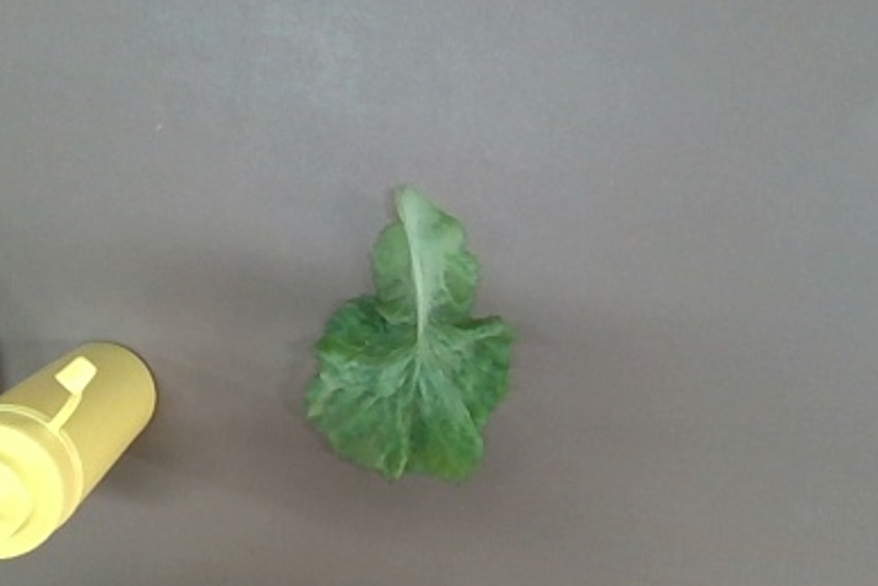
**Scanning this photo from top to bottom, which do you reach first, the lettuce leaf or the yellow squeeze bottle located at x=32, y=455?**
The lettuce leaf.

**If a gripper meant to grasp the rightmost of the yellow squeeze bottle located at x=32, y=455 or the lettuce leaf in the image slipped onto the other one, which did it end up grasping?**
The yellow squeeze bottle.

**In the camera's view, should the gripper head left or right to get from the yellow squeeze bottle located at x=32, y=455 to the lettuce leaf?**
Right.

